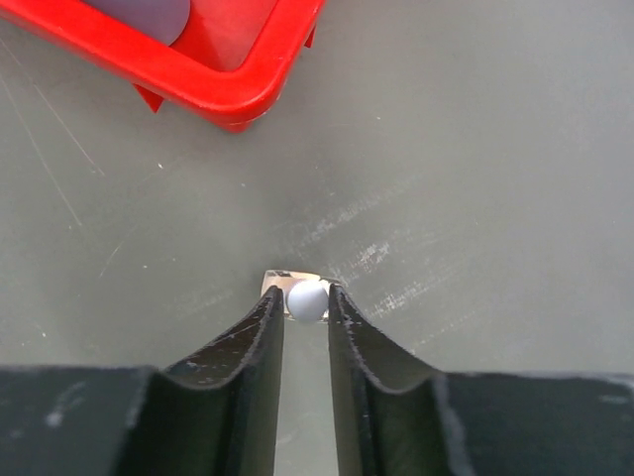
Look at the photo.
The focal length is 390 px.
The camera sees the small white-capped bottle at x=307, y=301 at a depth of 0.148 m.
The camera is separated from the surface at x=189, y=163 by 0.204 m.
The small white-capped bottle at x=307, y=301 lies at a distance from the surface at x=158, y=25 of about 0.150 m.
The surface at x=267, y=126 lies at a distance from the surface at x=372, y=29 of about 0.084 m.
